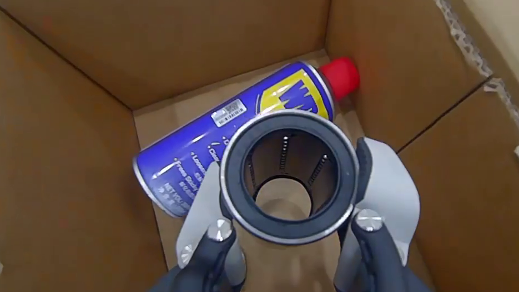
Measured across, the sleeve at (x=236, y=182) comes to 5.1cm.
